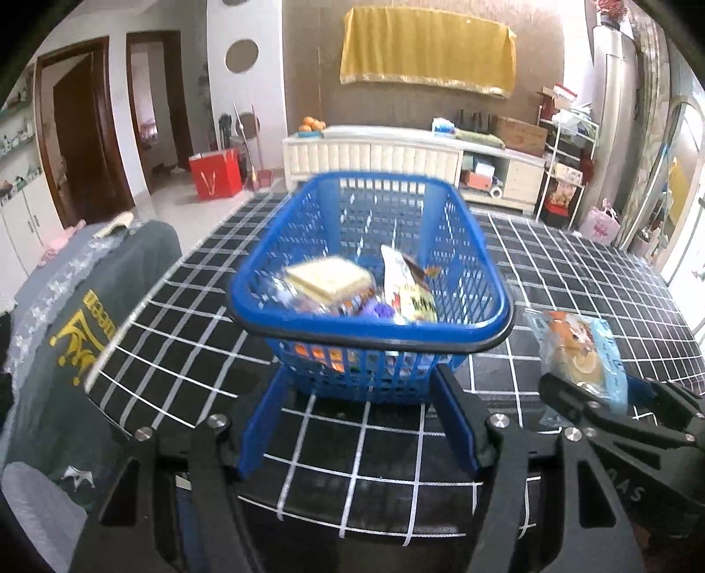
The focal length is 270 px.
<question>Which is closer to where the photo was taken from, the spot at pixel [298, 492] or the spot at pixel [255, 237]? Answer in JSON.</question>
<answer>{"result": "spot at pixel [298, 492]"}</answer>
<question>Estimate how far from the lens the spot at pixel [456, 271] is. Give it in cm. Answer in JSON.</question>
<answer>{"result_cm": 23.6}</answer>
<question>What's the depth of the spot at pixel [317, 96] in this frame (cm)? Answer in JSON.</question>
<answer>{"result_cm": 151.3}</answer>
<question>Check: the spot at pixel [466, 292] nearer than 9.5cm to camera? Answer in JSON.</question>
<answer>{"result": false}</answer>
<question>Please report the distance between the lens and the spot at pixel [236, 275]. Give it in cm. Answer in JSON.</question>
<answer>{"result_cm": 16.6}</answer>
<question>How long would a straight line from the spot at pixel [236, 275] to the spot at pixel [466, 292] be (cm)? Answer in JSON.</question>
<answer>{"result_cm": 17.3}</answer>
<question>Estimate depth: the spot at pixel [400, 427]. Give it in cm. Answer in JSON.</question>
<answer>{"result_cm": 21.6}</answer>
